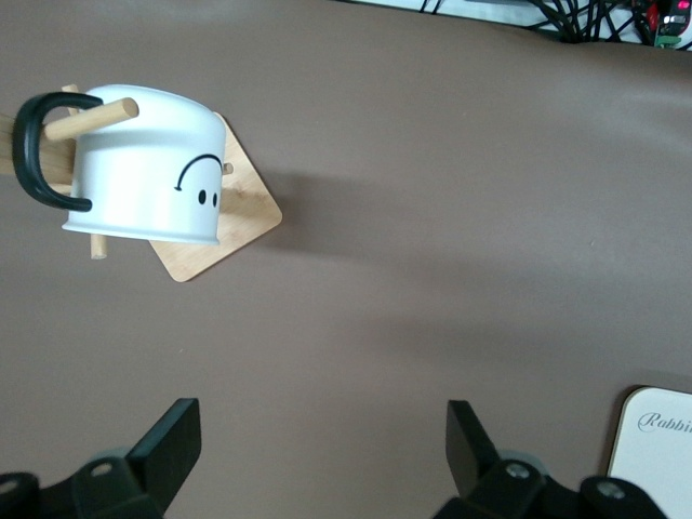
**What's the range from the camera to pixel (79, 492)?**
9.6 centimeters

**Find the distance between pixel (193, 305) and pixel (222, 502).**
26.7 centimeters

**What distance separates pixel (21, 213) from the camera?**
53.3 centimeters

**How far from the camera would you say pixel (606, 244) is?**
53.3 centimeters

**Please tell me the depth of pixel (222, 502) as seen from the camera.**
55.6 centimeters

